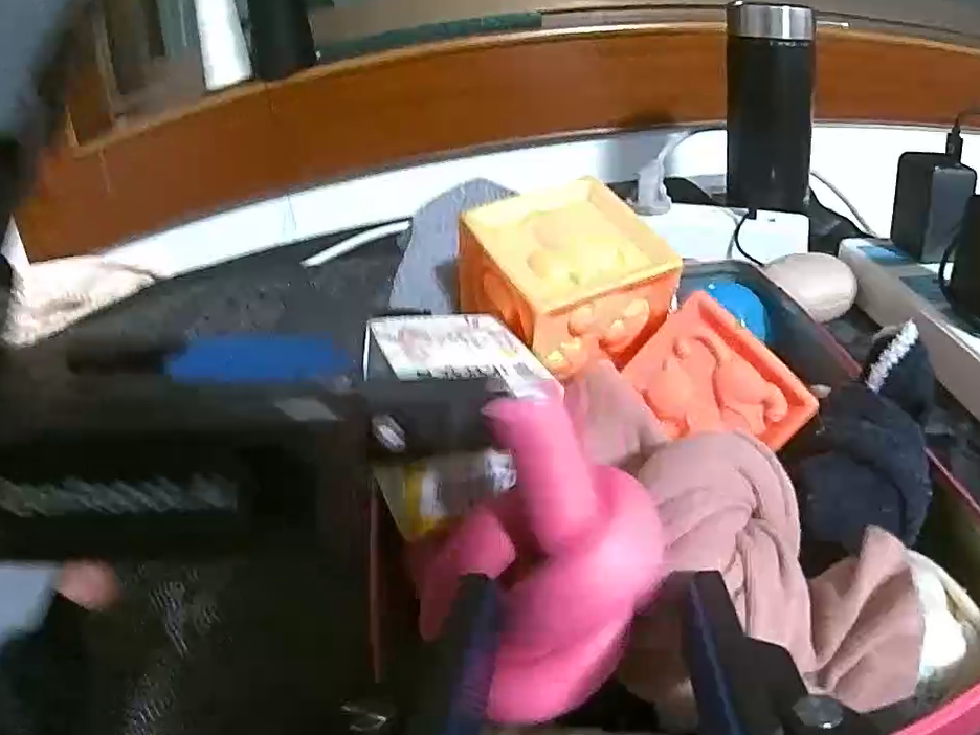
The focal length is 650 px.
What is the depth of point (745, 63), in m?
0.407
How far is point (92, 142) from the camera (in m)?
0.456
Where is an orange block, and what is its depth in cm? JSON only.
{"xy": [562, 266], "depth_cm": 19.3}
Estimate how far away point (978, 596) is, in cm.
16.3
